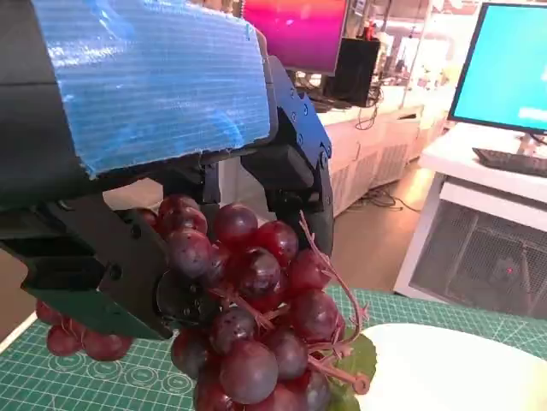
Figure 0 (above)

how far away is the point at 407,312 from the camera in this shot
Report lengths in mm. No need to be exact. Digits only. 427
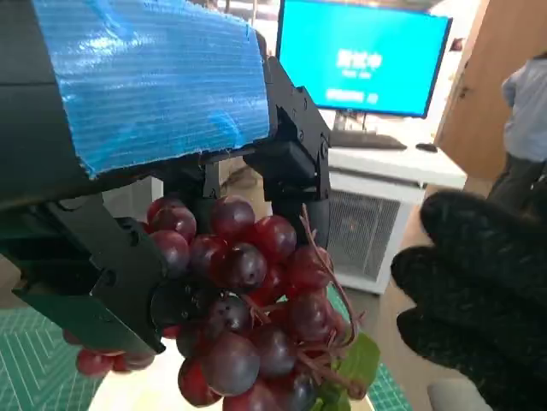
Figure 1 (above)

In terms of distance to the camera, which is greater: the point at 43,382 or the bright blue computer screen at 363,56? bright blue computer screen at 363,56
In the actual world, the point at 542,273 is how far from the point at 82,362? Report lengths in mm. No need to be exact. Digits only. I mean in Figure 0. 1620
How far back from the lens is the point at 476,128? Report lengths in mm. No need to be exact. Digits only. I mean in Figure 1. 3736
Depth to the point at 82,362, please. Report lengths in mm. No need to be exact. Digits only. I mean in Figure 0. 295
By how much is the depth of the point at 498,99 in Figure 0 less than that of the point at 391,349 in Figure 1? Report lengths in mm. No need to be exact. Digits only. 377
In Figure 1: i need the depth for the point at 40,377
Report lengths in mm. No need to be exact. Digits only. 339
